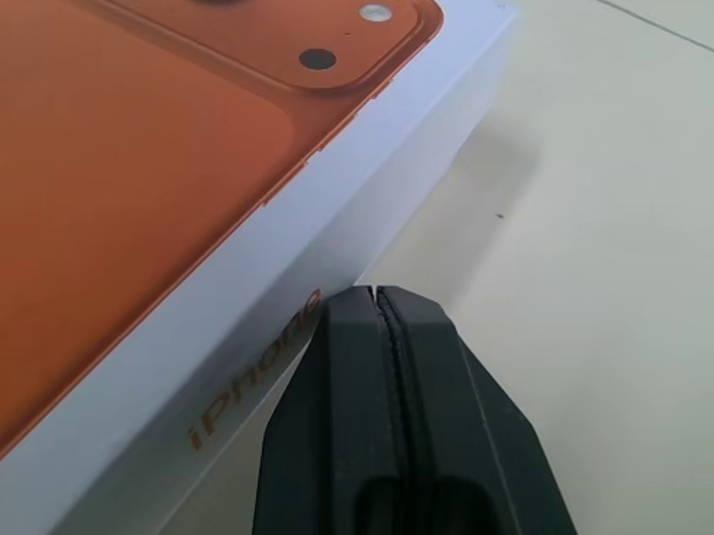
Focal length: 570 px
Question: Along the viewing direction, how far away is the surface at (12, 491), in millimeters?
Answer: About 58 mm.

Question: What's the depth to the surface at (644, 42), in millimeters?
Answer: About 210 mm from the camera.

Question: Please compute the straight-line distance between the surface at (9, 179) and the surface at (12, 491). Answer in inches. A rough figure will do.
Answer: 2 in

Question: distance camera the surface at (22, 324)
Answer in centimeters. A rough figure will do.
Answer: The camera is 7 cm from the surface at (22, 324).

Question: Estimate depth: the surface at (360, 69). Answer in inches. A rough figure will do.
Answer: About 4 in from the camera.

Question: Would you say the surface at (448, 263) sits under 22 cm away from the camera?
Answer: yes

